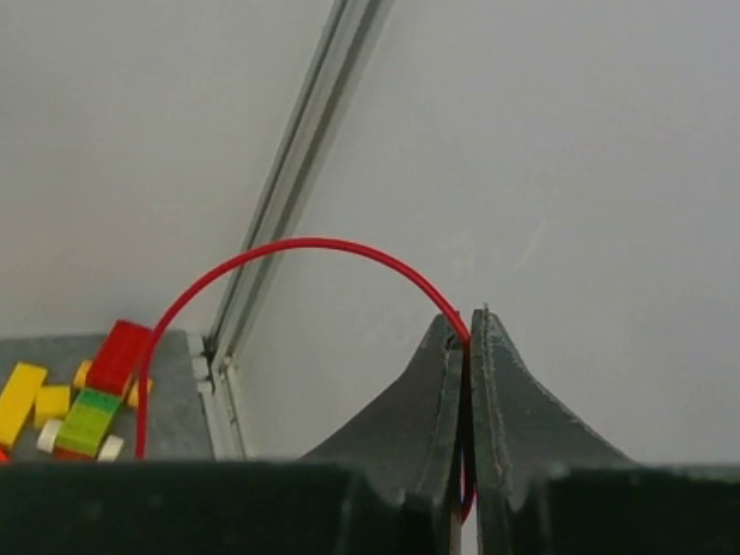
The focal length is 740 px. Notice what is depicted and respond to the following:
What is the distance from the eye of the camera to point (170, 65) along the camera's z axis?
0.56m

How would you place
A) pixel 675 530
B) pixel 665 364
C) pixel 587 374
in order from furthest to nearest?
pixel 587 374, pixel 665 364, pixel 675 530

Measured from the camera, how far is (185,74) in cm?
56.4

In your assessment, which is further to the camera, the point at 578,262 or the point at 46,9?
the point at 46,9

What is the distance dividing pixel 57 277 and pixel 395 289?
0.34m

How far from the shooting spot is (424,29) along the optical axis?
476mm

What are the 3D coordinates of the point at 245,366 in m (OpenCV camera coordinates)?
(-0.125, 0.091, 0.795)

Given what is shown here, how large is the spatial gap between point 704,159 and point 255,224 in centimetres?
48.4

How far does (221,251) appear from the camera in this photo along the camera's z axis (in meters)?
0.73

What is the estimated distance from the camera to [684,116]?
0.955ft

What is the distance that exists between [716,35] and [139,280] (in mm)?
583

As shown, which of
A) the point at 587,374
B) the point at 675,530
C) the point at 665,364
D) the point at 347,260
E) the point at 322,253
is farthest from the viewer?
the point at 322,253

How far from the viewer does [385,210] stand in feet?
1.73

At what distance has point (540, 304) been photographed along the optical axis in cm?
37.7

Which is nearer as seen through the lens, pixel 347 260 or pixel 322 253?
pixel 347 260

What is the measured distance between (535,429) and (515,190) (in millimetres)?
321

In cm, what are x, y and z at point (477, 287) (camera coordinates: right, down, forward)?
(6.4, 0.6, 42.7)

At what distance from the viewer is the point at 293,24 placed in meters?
0.55

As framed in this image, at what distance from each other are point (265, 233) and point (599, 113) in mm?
415

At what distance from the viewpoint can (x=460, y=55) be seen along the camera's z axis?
1.442ft

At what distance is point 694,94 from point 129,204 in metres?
0.49

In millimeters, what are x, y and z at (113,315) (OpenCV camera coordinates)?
(-244, 35, 760)
